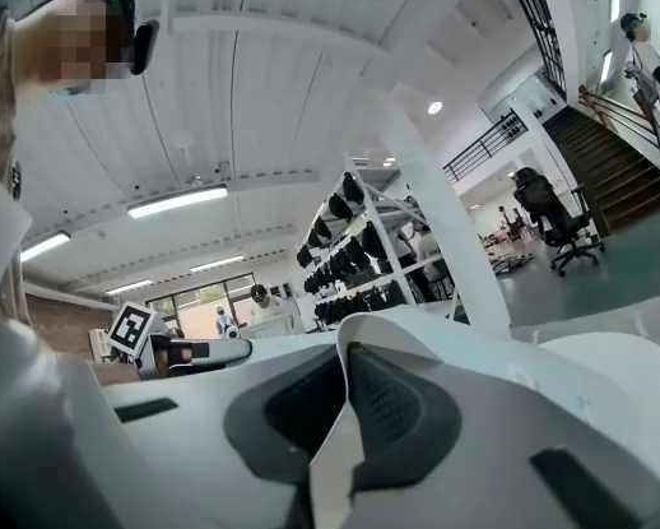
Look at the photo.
Looking at this photo, would you say the spot at pixel (210, 210) is nearer to the camera than the spot at pixel (204, 260)? Answer yes or no. -> yes
Looking at this photo, would you say the spot at pixel (200, 347) is nearer to the camera than the spot at pixel (217, 157)? Answer yes or no. -> yes
Looking at this photo, would you say the spot at pixel (260, 138) is nearer to the camera than the spot at pixel (380, 301)? Answer yes or no. -> no
what depth is the spot at pixel (366, 189) at
Give it in metres. Leave out the unit. -> 1.26
Estimate the true distance between the spot at pixel (200, 347) and the spot at pixel (366, 189). Give it in metres. Leave out the unit. -> 1.28
